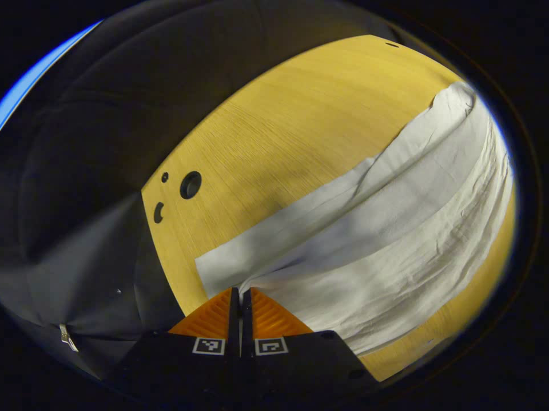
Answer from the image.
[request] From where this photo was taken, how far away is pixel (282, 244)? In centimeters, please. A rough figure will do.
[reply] 20cm.
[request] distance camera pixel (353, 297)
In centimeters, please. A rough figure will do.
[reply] 15cm.
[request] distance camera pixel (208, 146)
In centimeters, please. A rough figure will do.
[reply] 31cm.
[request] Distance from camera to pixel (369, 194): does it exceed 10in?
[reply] No.
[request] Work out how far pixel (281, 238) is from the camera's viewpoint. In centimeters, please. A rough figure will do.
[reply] 21cm.
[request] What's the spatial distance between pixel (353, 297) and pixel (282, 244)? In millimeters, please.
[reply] 105mm.
